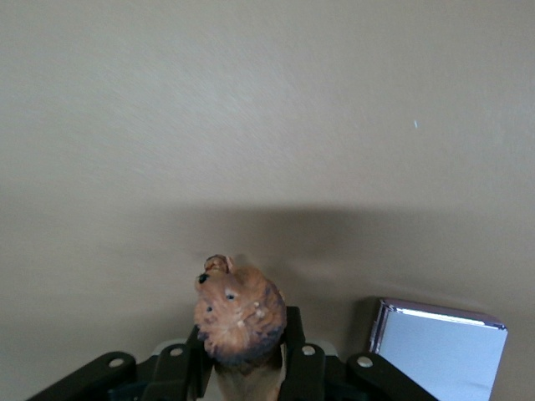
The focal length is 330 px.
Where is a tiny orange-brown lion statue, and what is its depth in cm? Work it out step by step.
Location: (239, 315)
Edges: (198, 327), (284, 327)
Apparent size = 284 - 198 = 86 px
True size ≈ 3.2 cm
Depth = focal length · true size / apparent size = 330 · 3.2 / 86 = 12.3 cm
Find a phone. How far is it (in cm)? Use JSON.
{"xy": [439, 355], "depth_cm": 18.6}
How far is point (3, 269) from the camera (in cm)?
19.2
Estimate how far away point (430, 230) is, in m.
0.190
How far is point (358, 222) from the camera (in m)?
0.190
